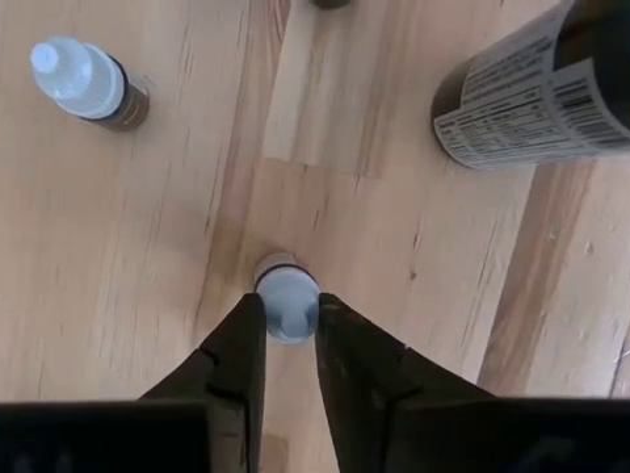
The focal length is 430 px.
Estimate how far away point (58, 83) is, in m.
0.095
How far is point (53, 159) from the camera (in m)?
0.137
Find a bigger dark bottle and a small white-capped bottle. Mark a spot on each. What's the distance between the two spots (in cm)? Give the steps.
Bigger dark bottle: at (553, 99), depth: about 8.0 cm
Small white-capped bottle: at (83, 79), depth: about 9.9 cm
Difference in the image plane: about 9.7 cm
Depth difference = 9.9 - 8.0 = 1.9 cm
Straight-line distance = sqrt(difference in the image plane^2 + depth difference^2) = sqrt(9.7^2 + 1.9^2) = 9.9 cm
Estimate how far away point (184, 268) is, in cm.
14.1
